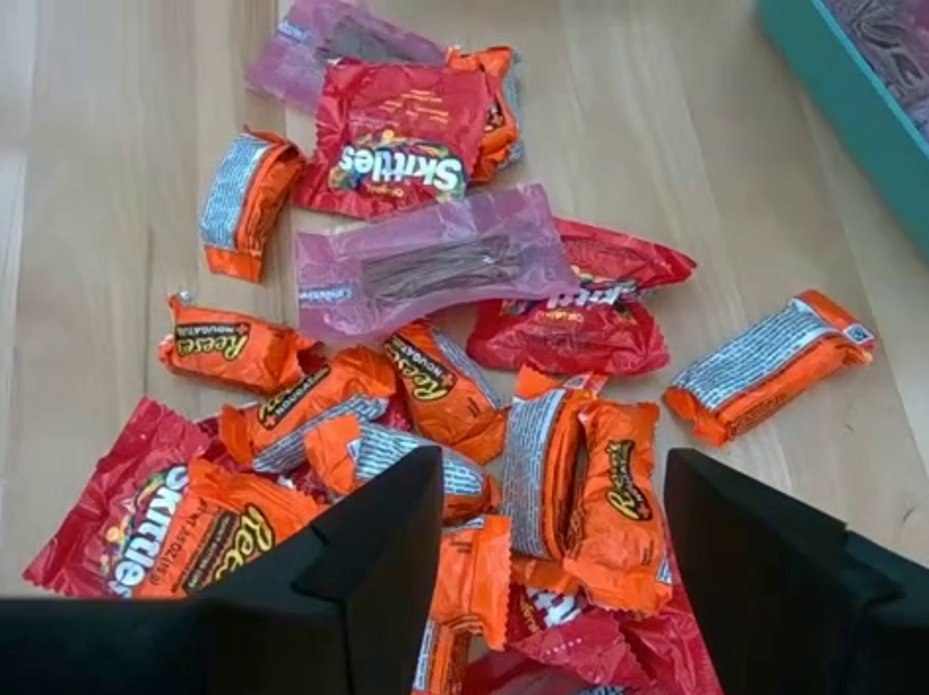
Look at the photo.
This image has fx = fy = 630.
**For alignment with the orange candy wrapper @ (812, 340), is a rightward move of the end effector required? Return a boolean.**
true

